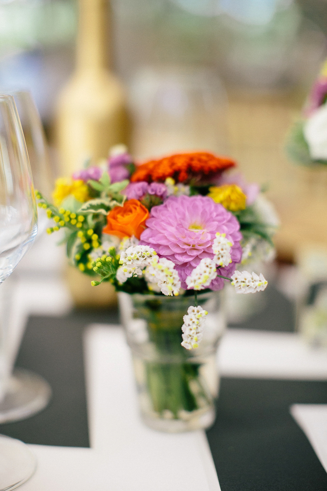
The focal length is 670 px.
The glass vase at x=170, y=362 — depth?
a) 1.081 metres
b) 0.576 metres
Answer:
b)
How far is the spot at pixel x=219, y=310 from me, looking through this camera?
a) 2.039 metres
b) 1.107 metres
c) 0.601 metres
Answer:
c)
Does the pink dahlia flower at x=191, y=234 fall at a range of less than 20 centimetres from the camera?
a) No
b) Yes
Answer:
a)
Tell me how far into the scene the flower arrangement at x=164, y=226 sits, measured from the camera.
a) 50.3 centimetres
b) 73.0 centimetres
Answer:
a)
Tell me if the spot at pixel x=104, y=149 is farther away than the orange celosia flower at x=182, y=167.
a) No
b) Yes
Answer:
b)
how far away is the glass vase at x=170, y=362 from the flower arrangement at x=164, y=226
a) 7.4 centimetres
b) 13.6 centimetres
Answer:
b)
